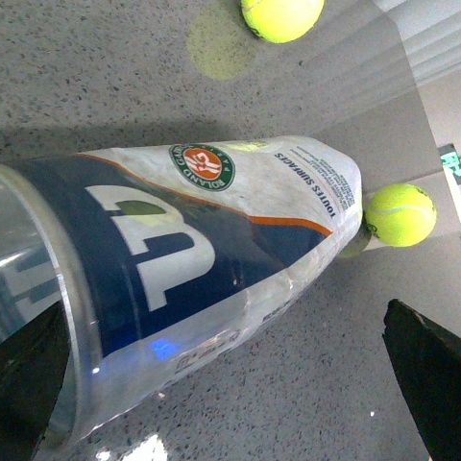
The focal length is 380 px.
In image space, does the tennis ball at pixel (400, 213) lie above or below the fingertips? above
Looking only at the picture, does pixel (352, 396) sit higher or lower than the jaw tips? lower
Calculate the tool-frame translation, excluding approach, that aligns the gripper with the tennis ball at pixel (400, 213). 8.0 in to the right, 4.1 in down
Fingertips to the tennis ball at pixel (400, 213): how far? 13.8 in
